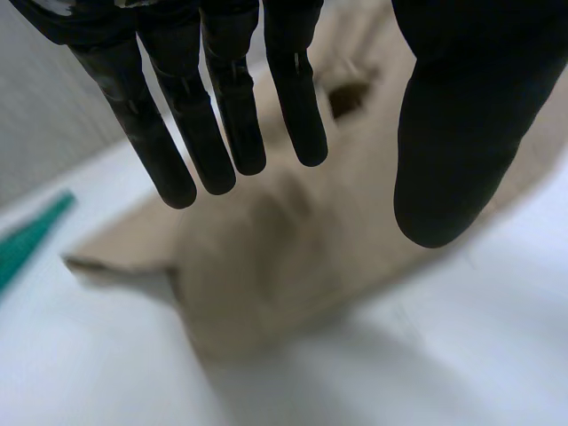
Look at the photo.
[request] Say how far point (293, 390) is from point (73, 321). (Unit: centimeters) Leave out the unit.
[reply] 19.0
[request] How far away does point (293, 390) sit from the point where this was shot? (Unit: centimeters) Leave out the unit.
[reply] 17.6
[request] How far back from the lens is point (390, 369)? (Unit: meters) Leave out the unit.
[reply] 0.169
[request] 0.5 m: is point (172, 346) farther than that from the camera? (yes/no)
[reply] no
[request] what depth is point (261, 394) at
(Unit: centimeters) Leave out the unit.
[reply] 17.8
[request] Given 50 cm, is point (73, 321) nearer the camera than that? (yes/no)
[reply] yes
